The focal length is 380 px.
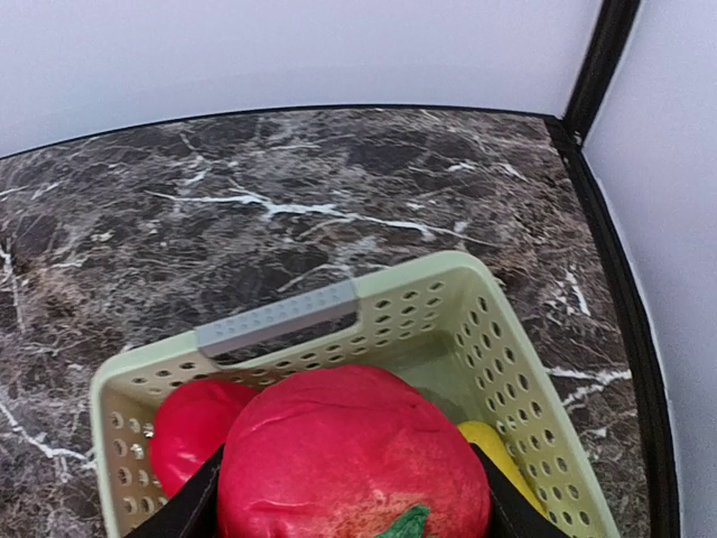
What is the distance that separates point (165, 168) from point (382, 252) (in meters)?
0.25

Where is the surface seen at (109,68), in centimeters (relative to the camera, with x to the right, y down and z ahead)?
(-29.4, -24.7, 36.5)

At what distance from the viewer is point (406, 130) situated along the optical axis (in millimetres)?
369

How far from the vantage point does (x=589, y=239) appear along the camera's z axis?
28.9 cm

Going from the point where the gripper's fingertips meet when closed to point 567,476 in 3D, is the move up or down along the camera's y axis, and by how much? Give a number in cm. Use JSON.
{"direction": "down", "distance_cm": 4.2}

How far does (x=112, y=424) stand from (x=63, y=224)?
0.941ft

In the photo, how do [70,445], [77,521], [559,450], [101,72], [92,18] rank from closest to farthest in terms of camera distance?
[559,450] < [77,521] < [70,445] < [92,18] < [101,72]

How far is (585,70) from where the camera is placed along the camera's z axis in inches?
13.66

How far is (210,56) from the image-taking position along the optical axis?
369 mm

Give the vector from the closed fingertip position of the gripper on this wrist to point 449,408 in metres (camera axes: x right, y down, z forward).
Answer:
(0.063, 0.034, 0.130)

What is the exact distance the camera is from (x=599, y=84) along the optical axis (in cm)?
34.7

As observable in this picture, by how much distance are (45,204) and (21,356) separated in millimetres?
197

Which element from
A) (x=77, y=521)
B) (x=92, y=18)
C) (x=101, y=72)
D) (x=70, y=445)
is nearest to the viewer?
(x=77, y=521)

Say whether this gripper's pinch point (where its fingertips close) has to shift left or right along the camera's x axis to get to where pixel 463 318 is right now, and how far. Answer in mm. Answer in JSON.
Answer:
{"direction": "right", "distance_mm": 66}

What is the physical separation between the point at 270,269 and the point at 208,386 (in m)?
0.13

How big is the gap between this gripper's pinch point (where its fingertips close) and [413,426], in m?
0.04

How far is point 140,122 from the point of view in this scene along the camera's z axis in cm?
43.9

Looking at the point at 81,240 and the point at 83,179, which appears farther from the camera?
the point at 83,179

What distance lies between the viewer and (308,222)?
31.2 cm

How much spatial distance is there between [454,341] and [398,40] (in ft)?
1.03

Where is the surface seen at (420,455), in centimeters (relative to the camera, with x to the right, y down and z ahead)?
(1.3, 3.3, 6.3)

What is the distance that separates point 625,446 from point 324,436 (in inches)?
10.02

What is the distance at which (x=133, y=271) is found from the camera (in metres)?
0.29

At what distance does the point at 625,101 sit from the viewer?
0.32 metres

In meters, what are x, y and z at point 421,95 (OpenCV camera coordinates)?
(0.086, -0.203, 0.412)

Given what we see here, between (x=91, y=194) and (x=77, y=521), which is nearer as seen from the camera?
(x=77, y=521)

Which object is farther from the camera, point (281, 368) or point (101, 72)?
point (101, 72)
